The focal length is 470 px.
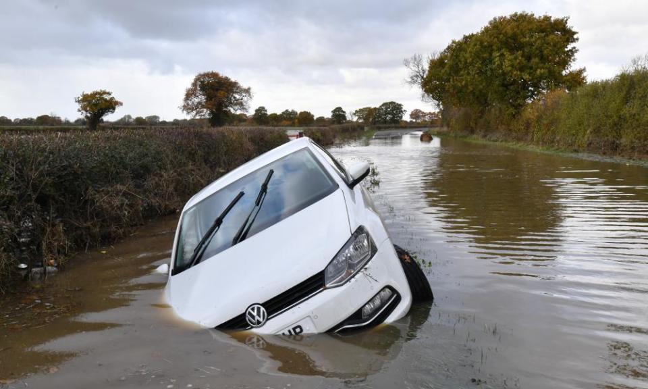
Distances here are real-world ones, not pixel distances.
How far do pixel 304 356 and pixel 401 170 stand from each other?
16.3 meters

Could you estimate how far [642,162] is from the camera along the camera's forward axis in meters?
16.8

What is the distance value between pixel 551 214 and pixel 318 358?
674 cm

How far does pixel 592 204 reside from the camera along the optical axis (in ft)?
30.3

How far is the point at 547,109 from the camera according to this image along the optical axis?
28703 mm

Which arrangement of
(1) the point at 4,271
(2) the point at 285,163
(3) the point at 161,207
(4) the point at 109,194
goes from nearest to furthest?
(2) the point at 285,163
(1) the point at 4,271
(4) the point at 109,194
(3) the point at 161,207

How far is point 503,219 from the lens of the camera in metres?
8.23

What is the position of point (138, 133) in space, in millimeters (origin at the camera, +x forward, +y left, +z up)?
(12039, 4814, 1581)

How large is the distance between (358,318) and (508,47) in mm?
41423

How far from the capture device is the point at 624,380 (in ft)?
9.62

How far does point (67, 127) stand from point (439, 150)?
22242 mm

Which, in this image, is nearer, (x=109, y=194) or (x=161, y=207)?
(x=109, y=194)

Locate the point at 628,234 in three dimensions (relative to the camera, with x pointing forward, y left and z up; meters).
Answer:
(6.73, -4.41, -0.58)

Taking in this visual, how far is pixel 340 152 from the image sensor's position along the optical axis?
32188 mm

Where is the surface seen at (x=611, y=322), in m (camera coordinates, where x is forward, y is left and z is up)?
(3.86, -2.39, -1.06)

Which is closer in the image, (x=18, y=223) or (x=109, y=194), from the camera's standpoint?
(x=18, y=223)

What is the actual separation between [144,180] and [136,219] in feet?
5.27

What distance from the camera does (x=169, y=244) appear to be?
795 cm

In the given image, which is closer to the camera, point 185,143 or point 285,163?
point 285,163

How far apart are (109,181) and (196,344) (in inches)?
257

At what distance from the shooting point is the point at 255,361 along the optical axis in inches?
128

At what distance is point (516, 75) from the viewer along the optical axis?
3700 centimetres

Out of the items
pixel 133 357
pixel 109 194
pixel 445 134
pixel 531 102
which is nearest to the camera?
pixel 133 357
